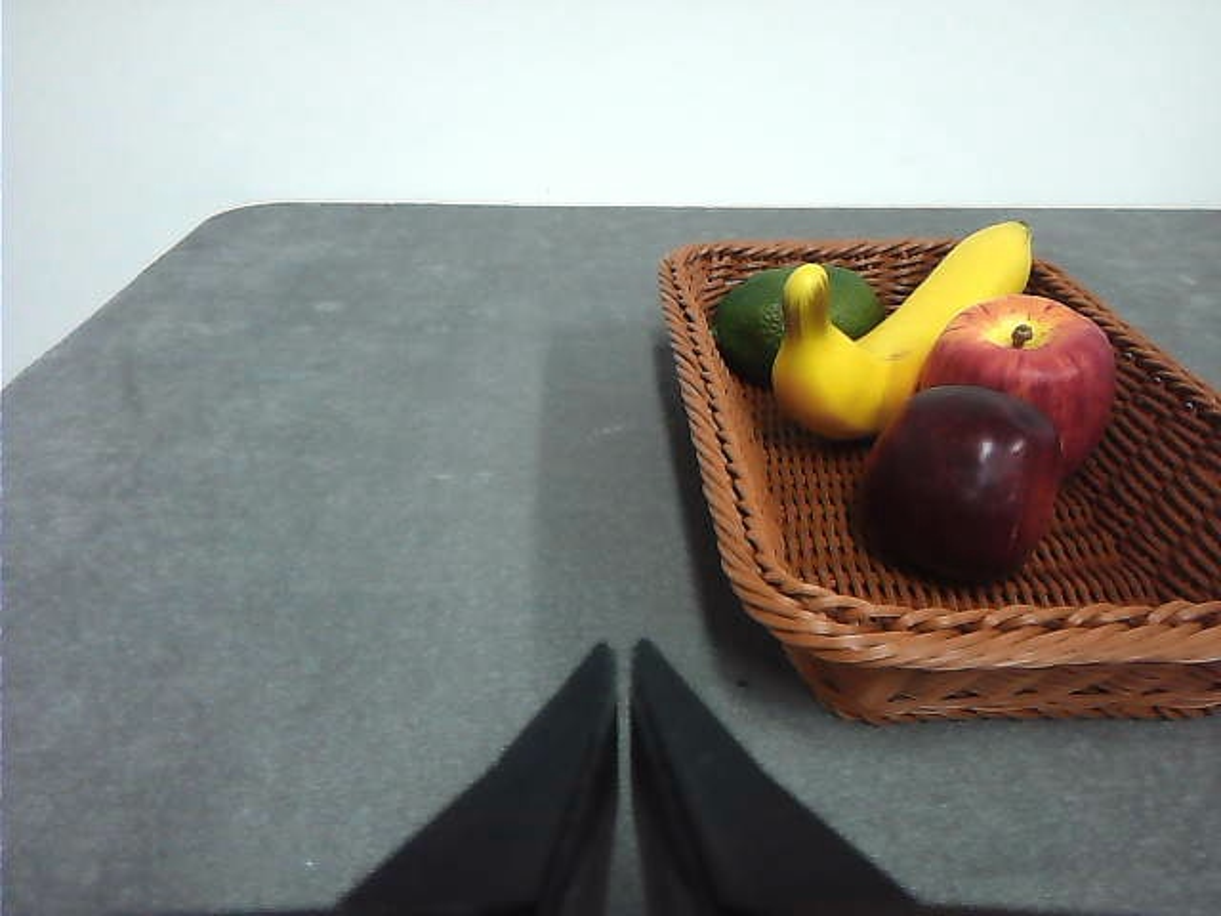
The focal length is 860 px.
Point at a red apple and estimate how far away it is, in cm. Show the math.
Location: (1027, 348)
Endpoints: (951, 323), (1109, 415)
Apparent size = sqrt((1109 - 951)^2 + (415 - 323)^2) = 183 px
Actual size ≈ 6.6 cm
Depth = focal length * actual size / apparent size = 860 * 6.6 / 183 = 31.0 cm
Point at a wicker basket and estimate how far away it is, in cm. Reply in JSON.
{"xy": [1103, 628], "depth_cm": 21.3}
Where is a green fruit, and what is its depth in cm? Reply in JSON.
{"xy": [748, 325], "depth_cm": 40.6}
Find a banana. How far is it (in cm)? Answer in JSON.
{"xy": [842, 386], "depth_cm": 33.3}
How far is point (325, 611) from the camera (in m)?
0.30
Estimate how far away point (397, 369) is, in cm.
45.6
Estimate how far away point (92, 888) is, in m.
0.21
